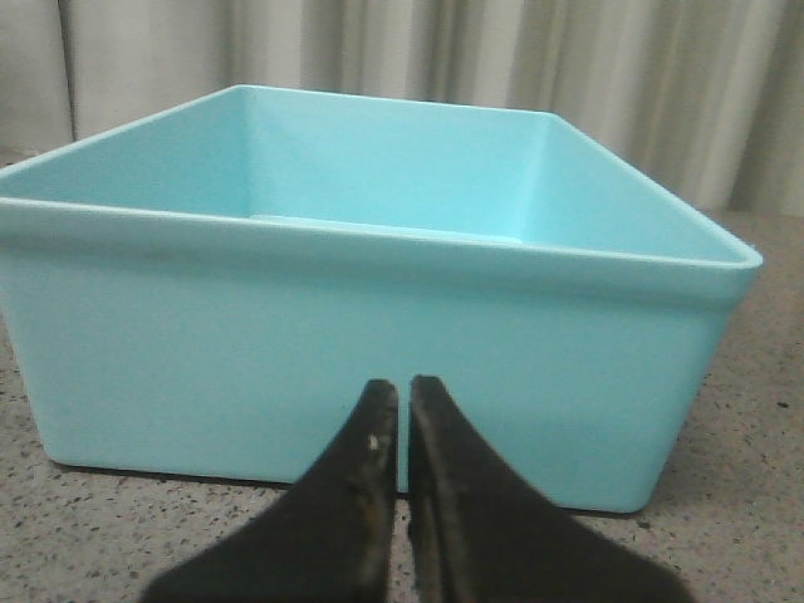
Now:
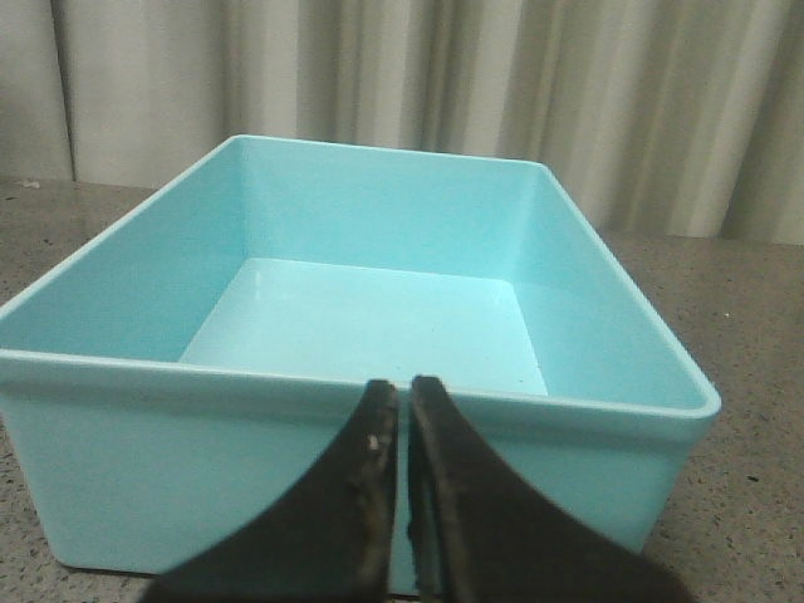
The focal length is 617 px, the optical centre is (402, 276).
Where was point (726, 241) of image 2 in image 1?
[737, 213]
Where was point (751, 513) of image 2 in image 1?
[784, 434]
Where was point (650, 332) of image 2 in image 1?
[678, 219]
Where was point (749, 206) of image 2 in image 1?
[759, 177]
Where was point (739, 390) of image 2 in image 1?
[760, 331]
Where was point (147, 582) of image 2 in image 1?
[147, 483]
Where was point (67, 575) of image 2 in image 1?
[60, 474]
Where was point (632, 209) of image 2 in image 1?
hidden
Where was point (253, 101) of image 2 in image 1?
[256, 70]
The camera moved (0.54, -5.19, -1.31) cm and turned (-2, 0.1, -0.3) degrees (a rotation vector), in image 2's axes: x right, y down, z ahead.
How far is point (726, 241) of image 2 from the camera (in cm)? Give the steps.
Same point in image 1: (737, 213)
Lens distortion: small
With the camera's turn undone = (737, 213) rotated by (2, -0.1, 0.3) degrees = (737, 193)
Shift in y = 193 - 241 = -48 px
Pixels from centre = 193 - 276 = -83 px
Depth = (focal length * move down - pixels from centre * move ahead) / shift = (617 * (-5.19) - (-83) * (-1.31)) / (-48) = (-3202.23 - 108.73) / (-48) = -3310.96 / (-48) = 69.0 cm
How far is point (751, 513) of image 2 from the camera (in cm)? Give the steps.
Same point in image 1: (784, 434)
Lens distortion: small
With the camera's turn undone = (784, 434) rotated by (2, -0.1, 0.3) degrees = (779, 413)
Shift in y = 413 - 513 = -100 px
Pixels from centre = 413 - 276 = 137 px
Depth = (focal length * move down - pixels from centre * move ahead) / shift = (617 * (-5.19) - 137 * (-1.31)) / (-100) = (-3202.23 - (-179.47)) / (-100) = -3022.76 / (-100) = 30.2 cm
